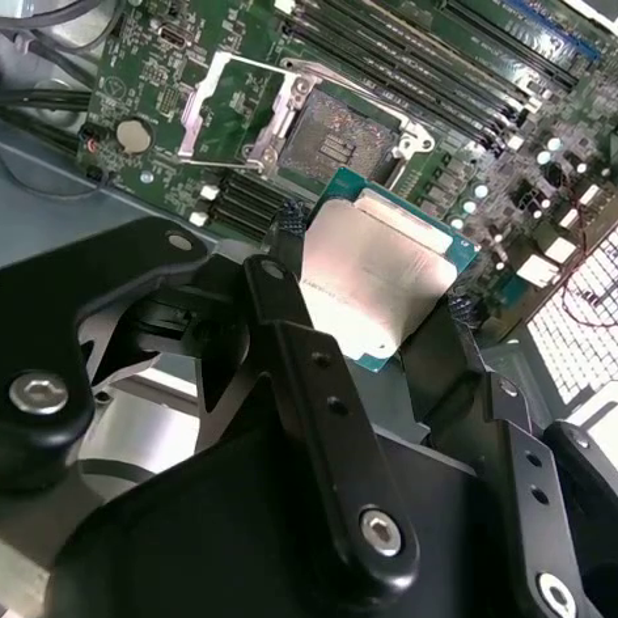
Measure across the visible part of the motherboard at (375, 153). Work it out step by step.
True size ≈ 32.9 cm
Edges: (79, 153), (609, 153)
Size in the image = 609 - 79 = 530 px
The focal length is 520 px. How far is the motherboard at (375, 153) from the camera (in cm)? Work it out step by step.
Distance from the camera = focal length · true size / size in the image = 520 · 32.9 / 530 = 32.3 cm
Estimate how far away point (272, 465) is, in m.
0.071
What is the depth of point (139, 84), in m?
0.301
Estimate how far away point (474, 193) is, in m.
0.325
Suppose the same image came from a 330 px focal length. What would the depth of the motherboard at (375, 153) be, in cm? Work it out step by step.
Distance from the camera = focal length · true size / size in the image = 330 · 32.9 / 530 = 20.5 cm
